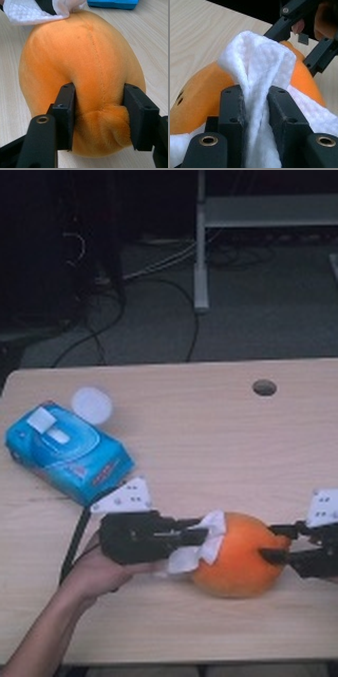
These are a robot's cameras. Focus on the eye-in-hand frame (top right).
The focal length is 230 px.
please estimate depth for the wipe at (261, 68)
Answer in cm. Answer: Approximately 10.5 cm.
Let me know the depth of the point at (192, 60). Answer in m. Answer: It's roughly 0.309 m from the lens.
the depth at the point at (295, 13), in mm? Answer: Roughly 207 mm from the viewpoint.
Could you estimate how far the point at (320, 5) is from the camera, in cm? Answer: It's roughly 24.0 cm from the lens.
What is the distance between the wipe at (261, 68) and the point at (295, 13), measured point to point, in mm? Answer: Roughly 120 mm in a straight line.
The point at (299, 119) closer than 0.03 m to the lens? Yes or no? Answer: No.
